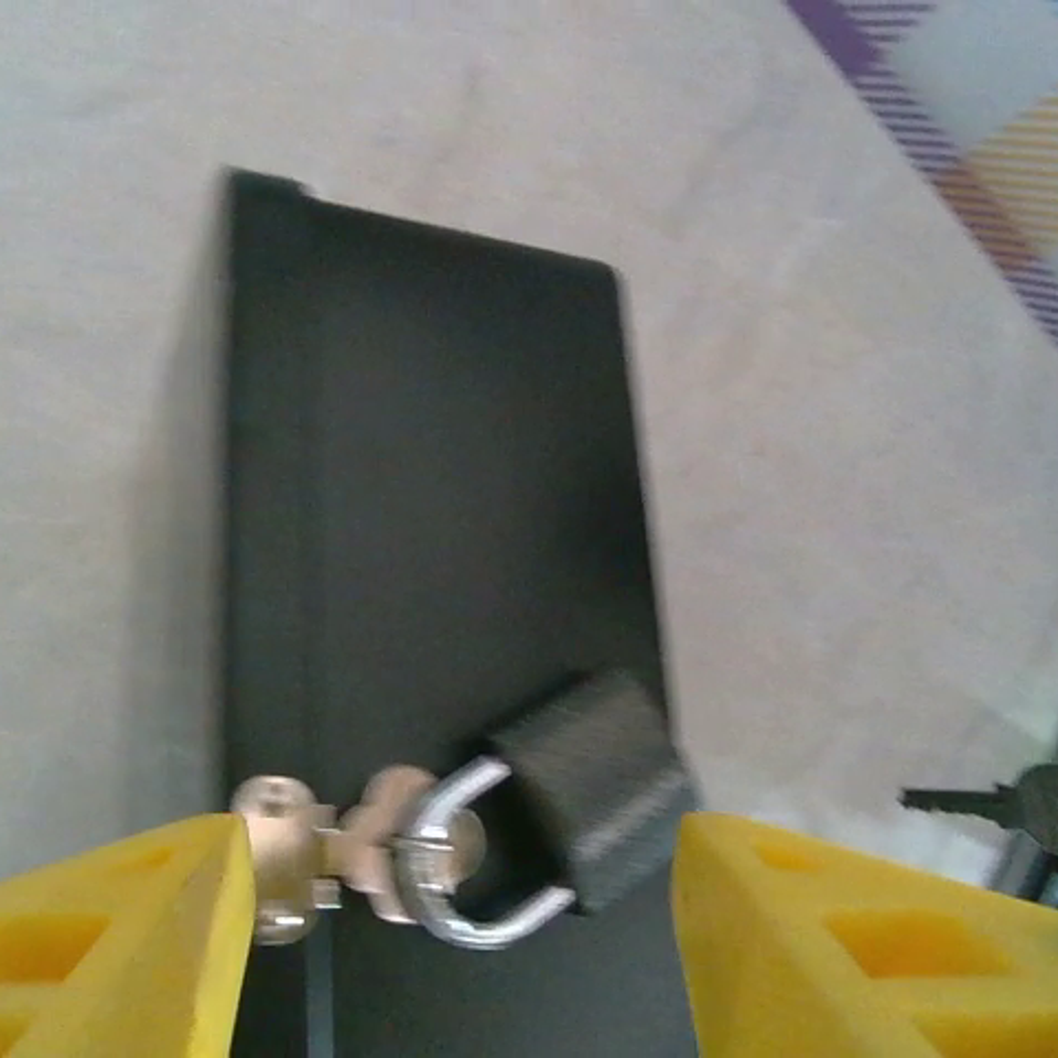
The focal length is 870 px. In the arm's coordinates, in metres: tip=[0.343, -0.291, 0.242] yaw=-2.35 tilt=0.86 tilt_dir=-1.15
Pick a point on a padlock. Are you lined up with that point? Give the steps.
Padlock: at (585, 821)
Going straight down, the gripper lands at: (359, 852)
Error right in the picture ≈ 0.035 m
Error up in the picture ≈ 0.005 m
Picture right, in the arm's axes = (cos(yaw), sin(yaw)) = (cos(-2.35), sin(-2.35)) = (-0.703, -0.711)
Picture up, in the arm's axes = (-sin(yaw), cos(yaw)) = (0.711, -0.703)
Move = error right × picture right + error up × picture up = 0.035 × (-0.703, -0.711) + 0.005 × (0.711, -0.703) = (-0.021, -0.028) m
Target = tip + move = (0.343, -0.291) + (-0.021, -0.028) = (0.322, -0.319) m
Distance to move = √((-0.021)² + (-0.028)²) = 0.035 m
Lined up (within 0.02 m)? 0.035 ≥ 0.02, so no
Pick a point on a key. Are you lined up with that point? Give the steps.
Key: at (1056, 805)
Going straight down, the gripper lands at: (359, 852)
Error right in the picture ≈ 0.115 m
Error up in the picture ≈ 0.006 m
Picture right, in the arm's axes = (cos(yaw), sin(yaw)) = (cos(-2.35), sin(-2.35)) = (-0.703, -0.711)
Picture up, in the arm's axes = (-sin(yaw), cos(yaw)) = (0.711, -0.703)
Move = error right × picture right + error up × picture up = 0.115 × (-0.703, -0.711) + 0.006 × (0.711, -0.703) = (-0.077, -0.086) m
Target = tip + move = (0.343, -0.291) + (-0.077, -0.086) = (0.266, -0.377) m
Distance to move = √((-0.077)² + (-0.086)²) = 0.115 m
Lined up (within 0.02 m)? 0.115 ≥ 0.02, so no
